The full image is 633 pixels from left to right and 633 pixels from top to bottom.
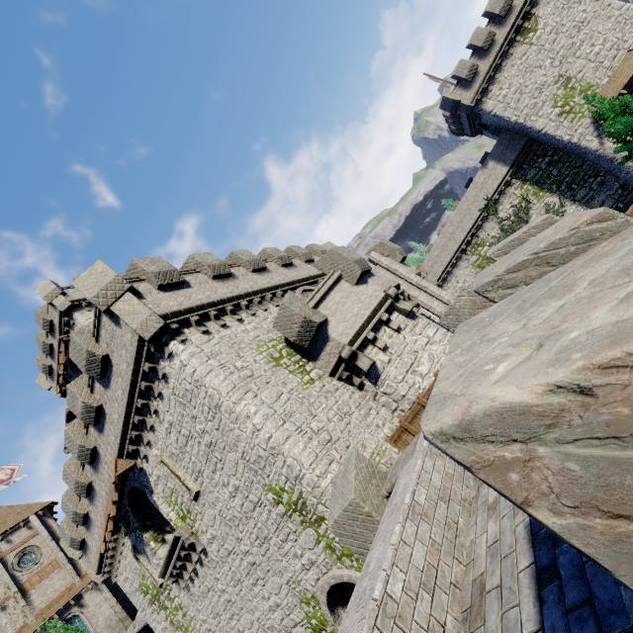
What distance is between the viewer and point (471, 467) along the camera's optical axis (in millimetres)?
1001

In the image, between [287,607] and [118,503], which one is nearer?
[287,607]

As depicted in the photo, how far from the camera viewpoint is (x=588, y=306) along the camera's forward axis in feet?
3.55

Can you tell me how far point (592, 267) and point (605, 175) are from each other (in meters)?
41.5

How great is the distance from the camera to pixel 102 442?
15250 mm

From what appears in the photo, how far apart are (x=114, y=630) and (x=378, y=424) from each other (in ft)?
110

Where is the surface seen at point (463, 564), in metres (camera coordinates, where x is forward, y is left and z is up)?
(4.42, -2.05, -3.46)

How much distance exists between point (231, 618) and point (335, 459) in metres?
10.7

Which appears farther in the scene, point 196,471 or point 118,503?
point 118,503

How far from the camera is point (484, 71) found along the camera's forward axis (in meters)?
30.2

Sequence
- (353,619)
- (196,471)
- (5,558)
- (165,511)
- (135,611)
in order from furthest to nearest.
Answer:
(135,611), (5,558), (165,511), (196,471), (353,619)

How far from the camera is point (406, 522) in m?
4.61

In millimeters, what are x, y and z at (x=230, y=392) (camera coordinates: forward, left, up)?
(10875, 2940, -2600)

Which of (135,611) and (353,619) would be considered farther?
(135,611)

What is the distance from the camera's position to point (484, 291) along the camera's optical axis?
355 centimetres

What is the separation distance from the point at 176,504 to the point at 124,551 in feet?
26.9

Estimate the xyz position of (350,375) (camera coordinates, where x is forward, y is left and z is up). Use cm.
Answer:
(1347, -145, -250)

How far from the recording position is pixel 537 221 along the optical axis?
6422mm

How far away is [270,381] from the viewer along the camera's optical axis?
39.0ft

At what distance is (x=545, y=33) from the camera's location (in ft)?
91.7

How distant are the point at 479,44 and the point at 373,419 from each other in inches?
1434

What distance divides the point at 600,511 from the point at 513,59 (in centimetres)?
4138

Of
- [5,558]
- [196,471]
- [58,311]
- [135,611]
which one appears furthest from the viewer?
[135,611]
